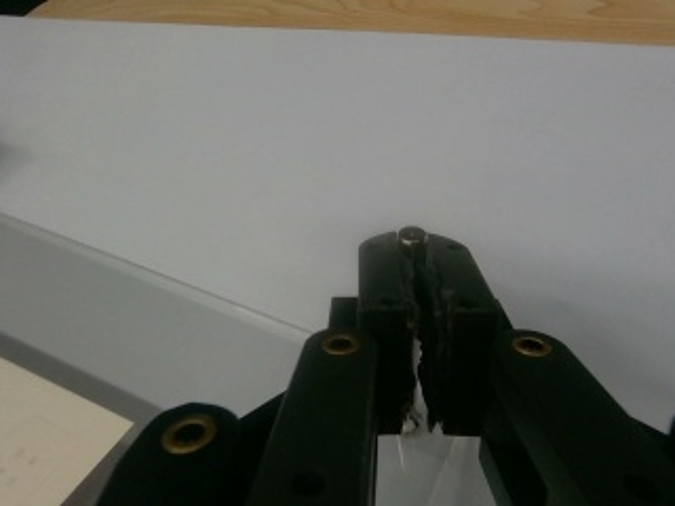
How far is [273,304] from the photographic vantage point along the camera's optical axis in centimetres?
17.6

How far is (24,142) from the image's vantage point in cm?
30.6

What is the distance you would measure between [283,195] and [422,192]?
63 millimetres

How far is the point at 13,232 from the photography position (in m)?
0.250

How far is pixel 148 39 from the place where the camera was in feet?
1.147

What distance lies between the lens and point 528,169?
17.8 centimetres

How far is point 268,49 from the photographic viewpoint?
0.290 m

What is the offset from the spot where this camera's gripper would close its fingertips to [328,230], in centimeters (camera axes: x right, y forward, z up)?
(-1.9, 7.8, 1.6)

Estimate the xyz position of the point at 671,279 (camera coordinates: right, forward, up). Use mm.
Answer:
(106, 138, -8)

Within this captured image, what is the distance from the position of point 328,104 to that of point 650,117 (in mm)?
147

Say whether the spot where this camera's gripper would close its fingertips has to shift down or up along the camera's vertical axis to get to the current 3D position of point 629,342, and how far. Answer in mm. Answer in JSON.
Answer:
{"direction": "down", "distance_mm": 20}

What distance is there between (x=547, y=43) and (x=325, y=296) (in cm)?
16.9

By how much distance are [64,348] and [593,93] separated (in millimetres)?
248

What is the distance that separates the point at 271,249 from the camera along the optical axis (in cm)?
19.2

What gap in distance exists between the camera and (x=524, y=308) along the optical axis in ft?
0.480

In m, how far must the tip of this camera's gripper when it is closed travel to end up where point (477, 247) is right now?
0.064

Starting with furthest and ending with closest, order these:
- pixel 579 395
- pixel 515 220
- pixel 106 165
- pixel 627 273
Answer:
pixel 106 165 → pixel 515 220 → pixel 627 273 → pixel 579 395

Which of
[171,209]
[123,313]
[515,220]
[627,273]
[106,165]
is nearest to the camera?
[627,273]

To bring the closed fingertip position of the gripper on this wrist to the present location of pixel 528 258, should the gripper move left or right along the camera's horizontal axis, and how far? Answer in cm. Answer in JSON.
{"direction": "right", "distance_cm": 5.1}

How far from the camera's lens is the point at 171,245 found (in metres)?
0.211

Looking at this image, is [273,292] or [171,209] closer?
[273,292]

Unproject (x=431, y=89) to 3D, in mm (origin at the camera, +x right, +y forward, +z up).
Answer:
(47, 224, 81)

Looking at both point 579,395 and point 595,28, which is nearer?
point 579,395

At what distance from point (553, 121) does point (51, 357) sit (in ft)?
0.755

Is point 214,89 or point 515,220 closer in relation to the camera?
point 515,220

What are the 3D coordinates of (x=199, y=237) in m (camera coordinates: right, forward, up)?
(-0.061, 0.209, 0.007)

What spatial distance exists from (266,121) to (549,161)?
0.470ft
